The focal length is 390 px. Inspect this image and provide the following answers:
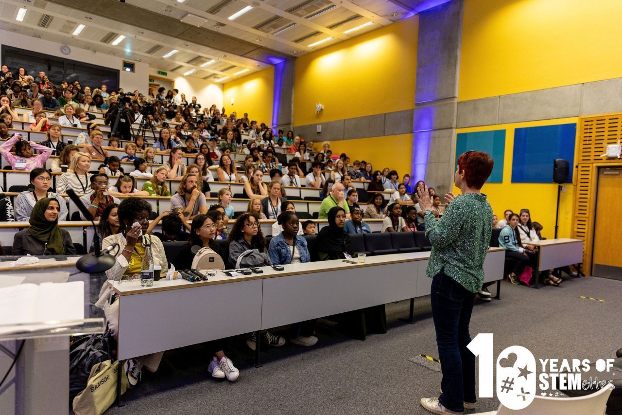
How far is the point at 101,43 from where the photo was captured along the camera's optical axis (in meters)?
13.2

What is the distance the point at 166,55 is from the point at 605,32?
42.8ft

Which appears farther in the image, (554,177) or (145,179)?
(554,177)

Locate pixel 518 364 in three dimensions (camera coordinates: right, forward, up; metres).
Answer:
(1.60, 2.98, -1.21)

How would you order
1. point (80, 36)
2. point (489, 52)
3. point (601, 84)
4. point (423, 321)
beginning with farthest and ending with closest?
1. point (80, 36)
2. point (489, 52)
3. point (601, 84)
4. point (423, 321)

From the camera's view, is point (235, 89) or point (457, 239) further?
point (235, 89)

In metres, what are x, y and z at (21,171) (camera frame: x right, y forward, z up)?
(-3.56, 4.75, 0.45)

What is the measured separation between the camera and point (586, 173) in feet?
22.9

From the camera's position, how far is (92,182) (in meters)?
4.54

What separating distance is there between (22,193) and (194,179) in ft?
5.67

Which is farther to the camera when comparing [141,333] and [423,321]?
[423,321]

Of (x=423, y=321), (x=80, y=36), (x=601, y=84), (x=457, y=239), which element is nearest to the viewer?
(x=457, y=239)

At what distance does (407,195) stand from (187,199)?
5.28 m

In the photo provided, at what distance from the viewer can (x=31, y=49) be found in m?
12.8

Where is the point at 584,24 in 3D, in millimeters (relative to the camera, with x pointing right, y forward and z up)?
(4936, 6977, 3308)

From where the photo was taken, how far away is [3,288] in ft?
3.21

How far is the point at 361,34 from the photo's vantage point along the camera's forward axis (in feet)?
36.3

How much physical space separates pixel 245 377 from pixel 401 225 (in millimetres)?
3934

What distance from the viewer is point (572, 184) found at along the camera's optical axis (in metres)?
7.14

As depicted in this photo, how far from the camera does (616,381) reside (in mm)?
1813

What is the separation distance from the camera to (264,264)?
3.34 meters

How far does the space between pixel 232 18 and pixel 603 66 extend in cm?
850

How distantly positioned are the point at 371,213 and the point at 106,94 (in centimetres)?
958
